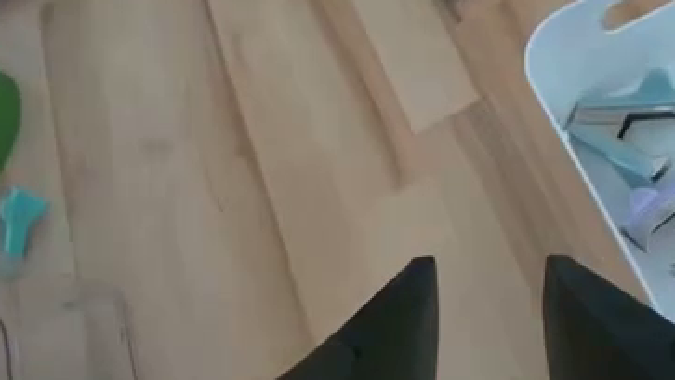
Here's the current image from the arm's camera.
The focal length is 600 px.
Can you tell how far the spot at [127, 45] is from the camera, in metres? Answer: Approx. 0.458 m
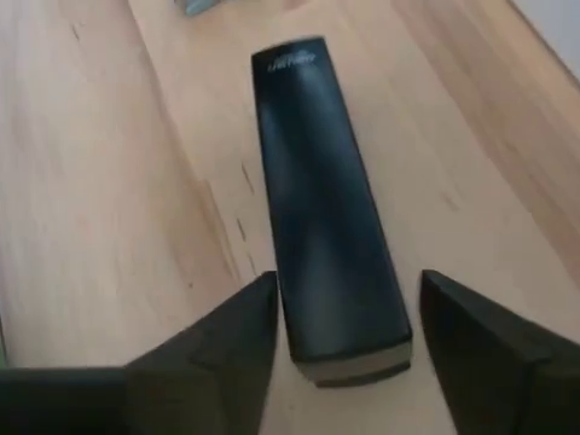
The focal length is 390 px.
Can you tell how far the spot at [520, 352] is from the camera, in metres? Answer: Approx. 0.061 m
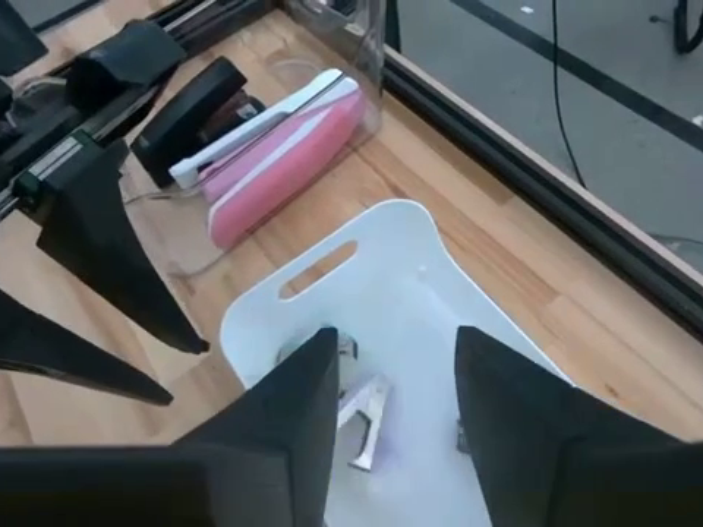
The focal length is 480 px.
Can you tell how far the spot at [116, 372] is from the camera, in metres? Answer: Approx. 0.156 m
